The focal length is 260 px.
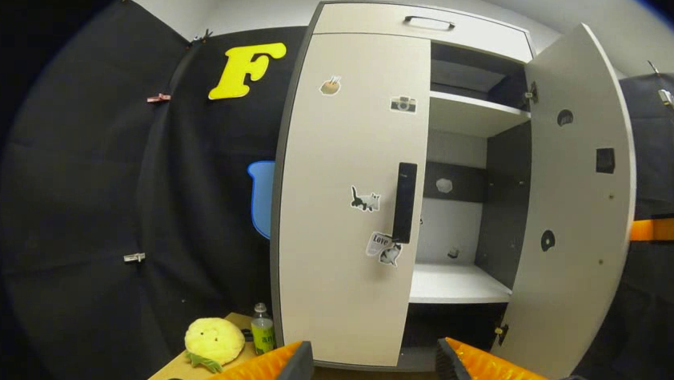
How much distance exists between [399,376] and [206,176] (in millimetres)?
1005

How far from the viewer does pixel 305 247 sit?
1.510 ft

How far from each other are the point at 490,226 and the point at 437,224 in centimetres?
16.7

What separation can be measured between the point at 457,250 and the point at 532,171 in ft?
1.332

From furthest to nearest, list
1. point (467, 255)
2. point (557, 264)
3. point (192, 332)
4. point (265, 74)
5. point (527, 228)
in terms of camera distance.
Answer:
point (265, 74)
point (467, 255)
point (192, 332)
point (527, 228)
point (557, 264)

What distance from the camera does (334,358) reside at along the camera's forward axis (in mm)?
451

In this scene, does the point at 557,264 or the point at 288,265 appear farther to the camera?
the point at 288,265

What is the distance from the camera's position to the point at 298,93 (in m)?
0.473

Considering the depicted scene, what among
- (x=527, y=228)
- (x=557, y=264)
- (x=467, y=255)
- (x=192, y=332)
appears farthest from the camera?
(x=467, y=255)

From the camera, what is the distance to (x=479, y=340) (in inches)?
19.30

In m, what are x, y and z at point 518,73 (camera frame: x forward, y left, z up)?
(0.460, -0.427, 0.357)

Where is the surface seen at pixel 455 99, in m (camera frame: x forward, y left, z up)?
(0.465, -0.235, 0.225)

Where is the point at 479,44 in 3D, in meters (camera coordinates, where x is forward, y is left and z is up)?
(0.425, -0.297, 0.392)

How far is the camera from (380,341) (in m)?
0.436

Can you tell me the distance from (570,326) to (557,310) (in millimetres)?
48

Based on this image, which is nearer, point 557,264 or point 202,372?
point 557,264

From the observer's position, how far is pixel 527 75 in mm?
413

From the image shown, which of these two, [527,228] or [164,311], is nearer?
[527,228]

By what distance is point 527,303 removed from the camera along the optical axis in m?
0.345

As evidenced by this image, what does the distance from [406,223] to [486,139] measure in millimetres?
546

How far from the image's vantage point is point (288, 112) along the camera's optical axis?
47.3 centimetres

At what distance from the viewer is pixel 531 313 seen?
0.321 m

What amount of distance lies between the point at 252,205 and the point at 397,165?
2.007 feet
